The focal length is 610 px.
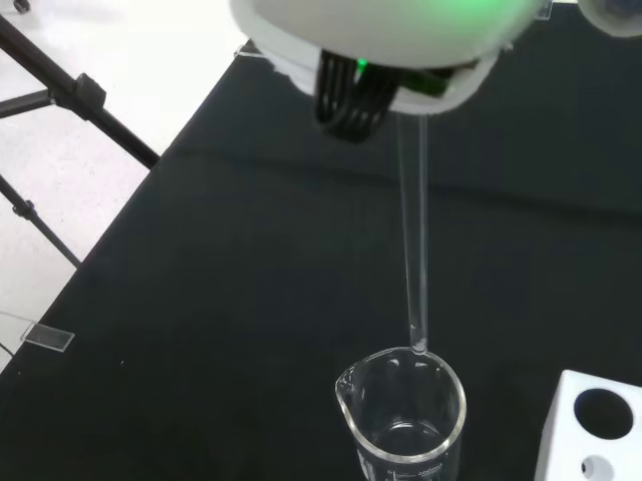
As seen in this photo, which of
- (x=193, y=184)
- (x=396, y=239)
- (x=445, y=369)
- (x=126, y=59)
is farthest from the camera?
(x=126, y=59)

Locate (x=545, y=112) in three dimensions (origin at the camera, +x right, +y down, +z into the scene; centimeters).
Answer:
(22.5, -13.2, 63.0)

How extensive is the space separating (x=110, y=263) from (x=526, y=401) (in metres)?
0.381

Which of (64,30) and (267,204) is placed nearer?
(267,204)

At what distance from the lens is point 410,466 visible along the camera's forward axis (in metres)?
0.331

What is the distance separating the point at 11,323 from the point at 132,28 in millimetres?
1188

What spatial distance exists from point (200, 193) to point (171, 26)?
5.734 ft

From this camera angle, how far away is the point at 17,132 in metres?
2.003

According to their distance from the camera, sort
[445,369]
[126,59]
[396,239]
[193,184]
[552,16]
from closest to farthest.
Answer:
[445,369]
[396,239]
[193,184]
[552,16]
[126,59]

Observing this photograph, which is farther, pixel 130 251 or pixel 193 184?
pixel 193 184

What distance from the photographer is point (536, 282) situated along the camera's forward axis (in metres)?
0.498

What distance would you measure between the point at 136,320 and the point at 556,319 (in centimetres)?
34.3

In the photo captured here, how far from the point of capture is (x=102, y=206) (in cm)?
171.7

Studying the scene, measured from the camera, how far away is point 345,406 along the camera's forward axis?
346mm

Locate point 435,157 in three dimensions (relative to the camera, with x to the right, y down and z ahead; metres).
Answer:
(0.111, -0.083, 0.608)

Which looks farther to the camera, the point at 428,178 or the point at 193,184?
the point at 193,184

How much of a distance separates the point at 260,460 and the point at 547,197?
0.336 meters

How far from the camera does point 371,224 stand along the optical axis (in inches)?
22.13

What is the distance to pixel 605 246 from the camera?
0.513 m

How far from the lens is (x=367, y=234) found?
1.820ft

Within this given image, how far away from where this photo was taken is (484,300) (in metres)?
0.494

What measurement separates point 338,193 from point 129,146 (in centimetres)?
25.0

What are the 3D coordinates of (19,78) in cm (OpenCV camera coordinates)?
(-102.0, -54.8, 207.4)
